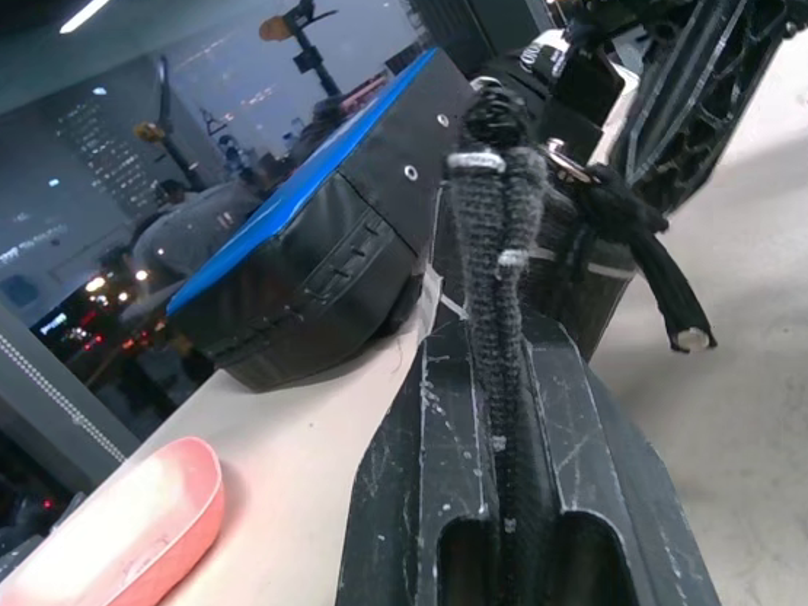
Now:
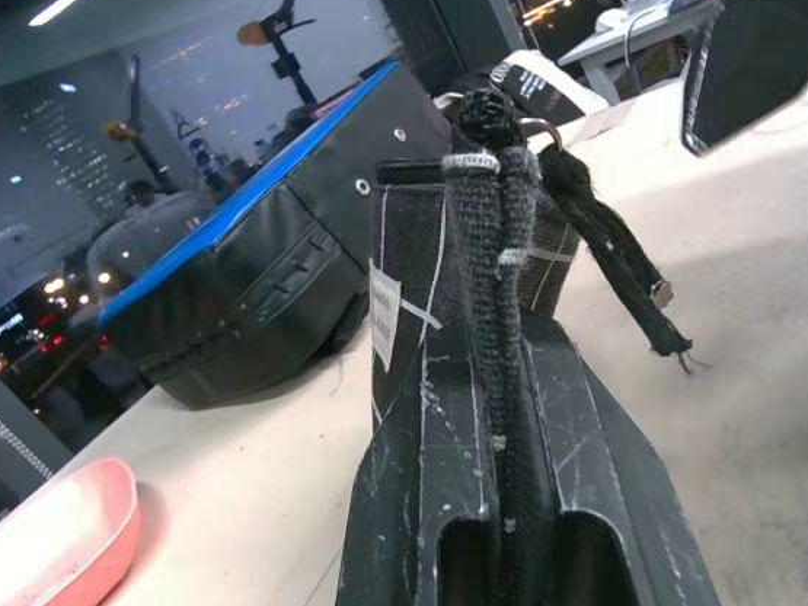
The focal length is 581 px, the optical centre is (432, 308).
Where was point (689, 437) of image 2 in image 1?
[755, 394]
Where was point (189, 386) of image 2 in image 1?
[254, 370]
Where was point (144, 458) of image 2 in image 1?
[216, 437]
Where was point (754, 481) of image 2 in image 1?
out of view
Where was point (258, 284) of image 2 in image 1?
[320, 269]
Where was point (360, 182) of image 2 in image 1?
[408, 169]
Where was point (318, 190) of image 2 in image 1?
[370, 177]
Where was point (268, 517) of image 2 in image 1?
[346, 486]
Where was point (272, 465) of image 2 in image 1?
[343, 439]
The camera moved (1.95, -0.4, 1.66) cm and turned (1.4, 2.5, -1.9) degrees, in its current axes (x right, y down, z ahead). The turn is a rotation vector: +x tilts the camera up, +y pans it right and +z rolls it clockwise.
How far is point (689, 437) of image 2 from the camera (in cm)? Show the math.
Same point in image 1: (755, 394)
Lens distortion: small
With the camera's turn undone = (755, 394) rotated by (-1.4, -2.5, 1.9) degrees = (721, 417)
Shift in x = 721 - 689 = 32 px
Pixels from centre = 721 - 432 = 289 px
Depth = (focal length · move right - pixels from centre · move ahead) / shift = (581 · 1.95 - 289 · 1.66) / 32 = (1132.95 - 479.74) / 32 = 653.21 / 32 = 20.4 cm
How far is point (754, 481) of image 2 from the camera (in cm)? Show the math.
Same point in image 1: out of view, so can't triangulate
Estimated depth ≈ 17.2 cm
